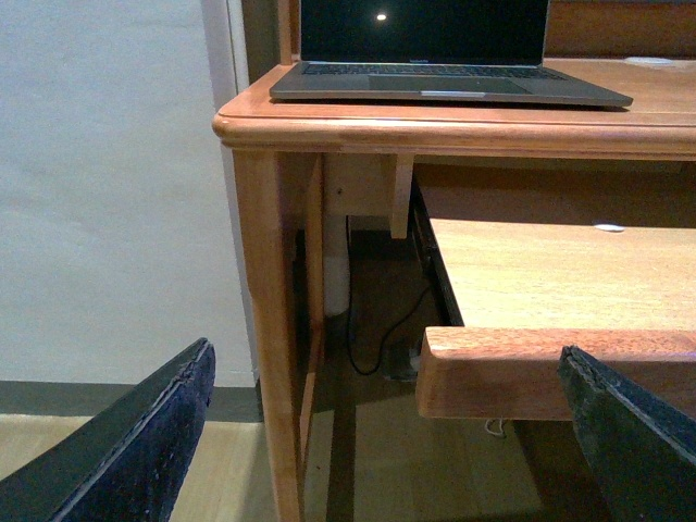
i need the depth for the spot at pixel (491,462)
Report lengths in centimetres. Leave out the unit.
88.9
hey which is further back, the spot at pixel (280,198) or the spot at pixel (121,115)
spot at pixel (121,115)
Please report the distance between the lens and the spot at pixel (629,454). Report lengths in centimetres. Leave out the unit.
8.0
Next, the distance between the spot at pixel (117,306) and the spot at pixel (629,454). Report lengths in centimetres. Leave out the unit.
85.2
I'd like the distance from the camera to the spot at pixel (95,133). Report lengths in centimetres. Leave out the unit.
62.3
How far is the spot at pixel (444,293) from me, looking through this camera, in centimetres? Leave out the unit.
28.2
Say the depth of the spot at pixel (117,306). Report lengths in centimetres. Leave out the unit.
78.9
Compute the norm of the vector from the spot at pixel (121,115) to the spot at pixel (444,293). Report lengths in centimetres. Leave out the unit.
55.5
